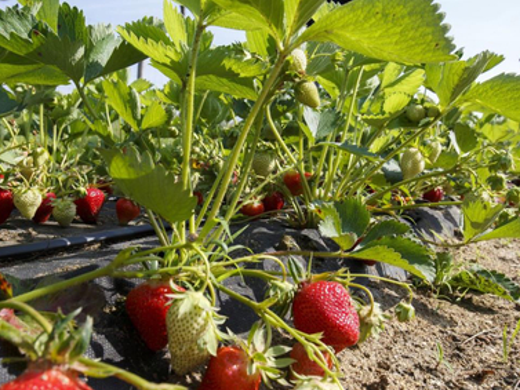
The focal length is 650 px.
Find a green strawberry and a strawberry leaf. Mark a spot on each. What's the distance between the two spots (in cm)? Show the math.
Green strawberry: pixel (191, 331), depth ≈ 30.6 cm
Strawberry leaf: pixel (386, 28), depth ≈ 30.4 cm
Difference in the image plane ≈ 17.0 cm
Depth difference = 30.6 - 30.4 = 0.2 cm
Distance = √(difference in the image plane² + depth difference²) = √(17.0² + 0.2²) = 17.0 cm
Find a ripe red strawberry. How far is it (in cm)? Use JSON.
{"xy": [151, 310], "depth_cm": 34.1}
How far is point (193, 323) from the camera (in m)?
0.305
